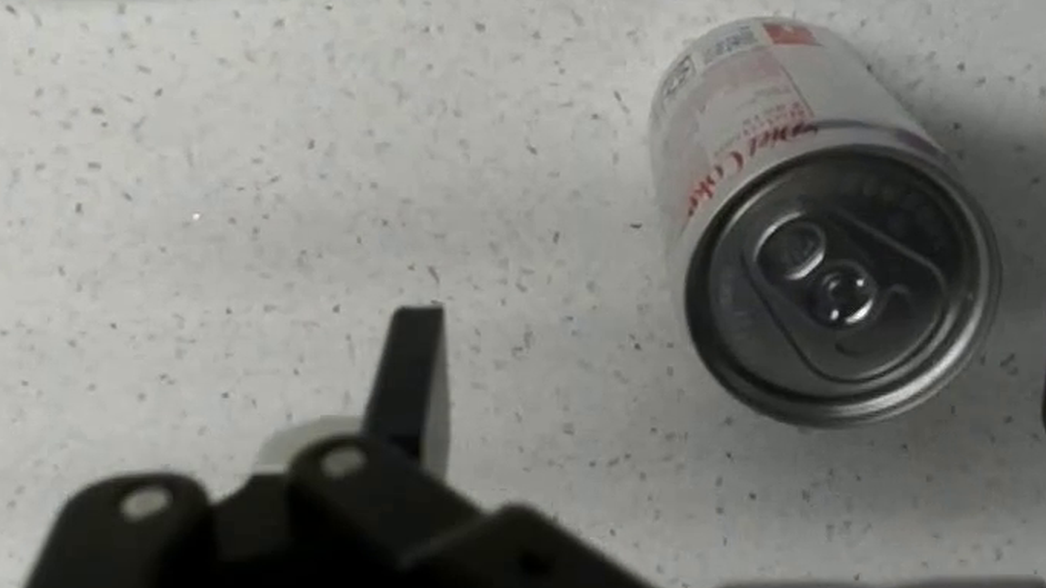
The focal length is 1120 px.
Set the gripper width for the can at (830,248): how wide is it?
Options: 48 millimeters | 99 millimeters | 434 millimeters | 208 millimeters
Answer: 48 millimeters
